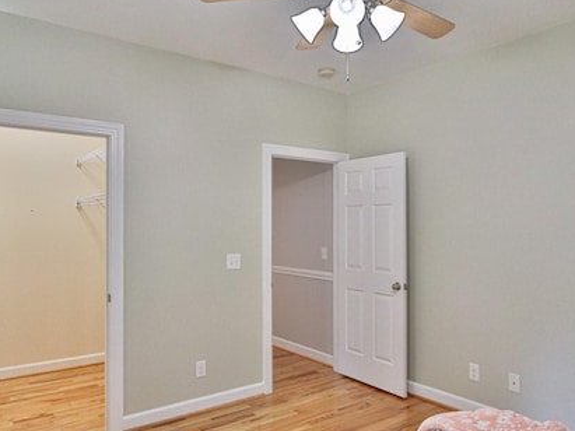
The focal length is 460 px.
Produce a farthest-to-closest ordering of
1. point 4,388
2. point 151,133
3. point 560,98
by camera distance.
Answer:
point 4,388 > point 151,133 > point 560,98

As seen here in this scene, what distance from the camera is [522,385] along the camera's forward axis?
2.97 meters

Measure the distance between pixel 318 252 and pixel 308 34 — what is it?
282 centimetres

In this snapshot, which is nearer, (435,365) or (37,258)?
(435,365)

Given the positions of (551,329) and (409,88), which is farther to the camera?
(409,88)

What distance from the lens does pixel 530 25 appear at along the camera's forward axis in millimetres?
2804

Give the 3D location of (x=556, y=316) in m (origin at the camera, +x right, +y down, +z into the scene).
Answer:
(1.67, 0.63, 2.80)

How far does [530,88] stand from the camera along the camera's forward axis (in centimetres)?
294

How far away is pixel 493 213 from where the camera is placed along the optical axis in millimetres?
3156

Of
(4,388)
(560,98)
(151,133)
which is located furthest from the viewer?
(4,388)

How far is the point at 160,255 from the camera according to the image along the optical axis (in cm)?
331

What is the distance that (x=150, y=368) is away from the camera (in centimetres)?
326

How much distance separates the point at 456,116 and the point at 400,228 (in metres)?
0.95

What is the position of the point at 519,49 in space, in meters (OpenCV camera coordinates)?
(1.54, -1.10, 3.00)

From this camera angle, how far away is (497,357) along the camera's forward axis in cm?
311

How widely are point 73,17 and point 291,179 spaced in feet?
8.95

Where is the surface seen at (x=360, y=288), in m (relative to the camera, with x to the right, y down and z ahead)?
(0.64, 0.64, 4.00)

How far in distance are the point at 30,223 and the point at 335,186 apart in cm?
280

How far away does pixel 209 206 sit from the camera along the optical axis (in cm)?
354

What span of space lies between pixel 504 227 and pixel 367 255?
46.7 inches

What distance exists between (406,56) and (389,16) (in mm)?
1456

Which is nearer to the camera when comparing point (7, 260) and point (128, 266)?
point (128, 266)

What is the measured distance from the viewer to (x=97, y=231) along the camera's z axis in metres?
4.69
